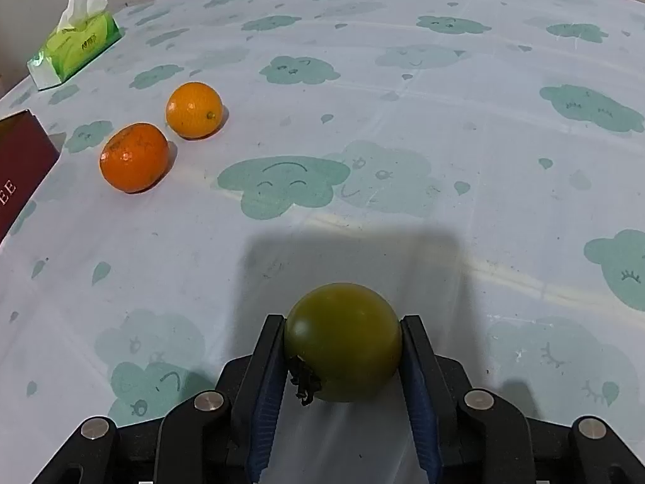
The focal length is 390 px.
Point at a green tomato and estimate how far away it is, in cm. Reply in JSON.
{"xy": [344, 331], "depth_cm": 9.9}
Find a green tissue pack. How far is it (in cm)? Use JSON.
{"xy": [85, 29], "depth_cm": 41.9}
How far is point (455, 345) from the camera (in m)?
0.123
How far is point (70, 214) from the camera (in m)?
0.205
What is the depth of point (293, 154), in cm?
20.1
